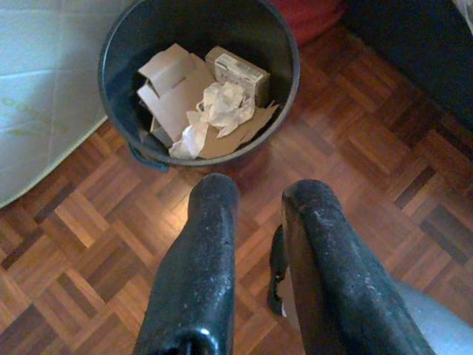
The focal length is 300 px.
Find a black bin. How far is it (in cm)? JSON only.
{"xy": [292, 59], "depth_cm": 42.9}
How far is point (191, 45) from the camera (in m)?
0.575
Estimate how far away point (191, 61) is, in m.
0.560
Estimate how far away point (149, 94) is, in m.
0.511
